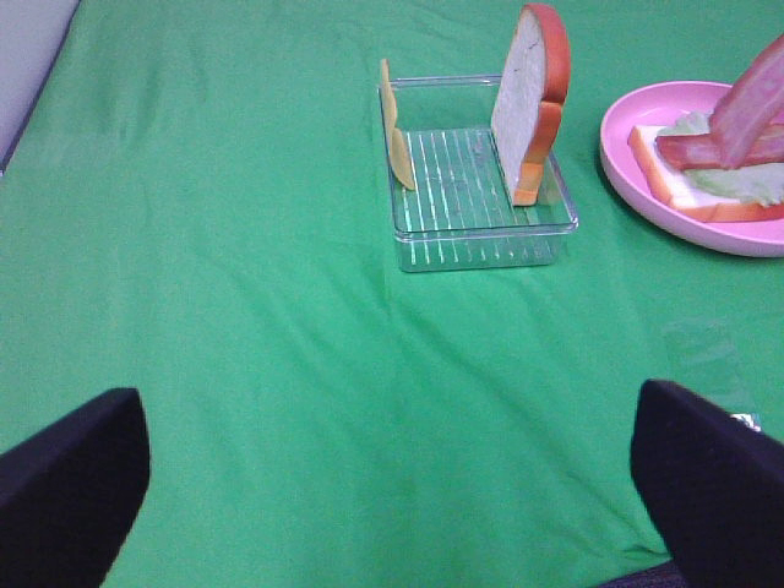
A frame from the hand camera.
Cam-frame end effector up/down to face the bacon strip @ [752, 101]: Up.
